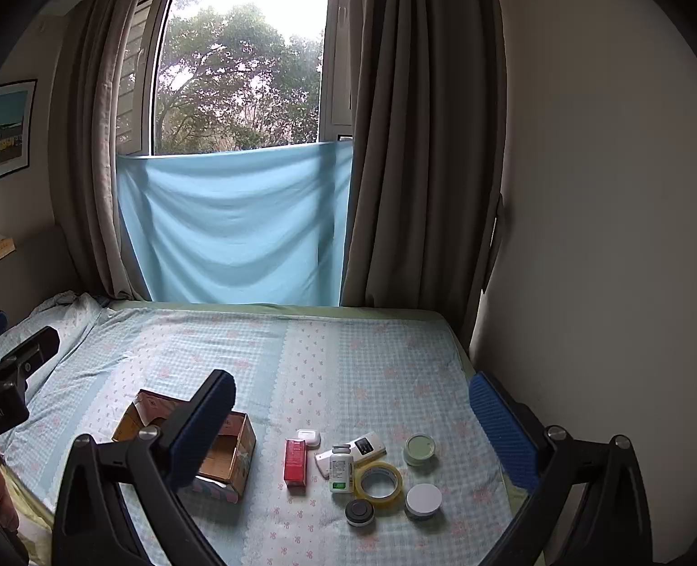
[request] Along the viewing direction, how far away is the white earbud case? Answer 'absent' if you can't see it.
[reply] 0.558 m.
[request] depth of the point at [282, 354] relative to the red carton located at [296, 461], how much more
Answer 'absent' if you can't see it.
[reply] 0.344 m.
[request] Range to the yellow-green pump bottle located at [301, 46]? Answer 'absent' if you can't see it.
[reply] absent
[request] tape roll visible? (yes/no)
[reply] Yes.
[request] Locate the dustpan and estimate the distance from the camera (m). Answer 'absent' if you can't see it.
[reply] absent
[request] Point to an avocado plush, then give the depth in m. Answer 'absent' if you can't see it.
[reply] absent
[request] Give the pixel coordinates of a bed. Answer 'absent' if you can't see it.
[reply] [350, 357]
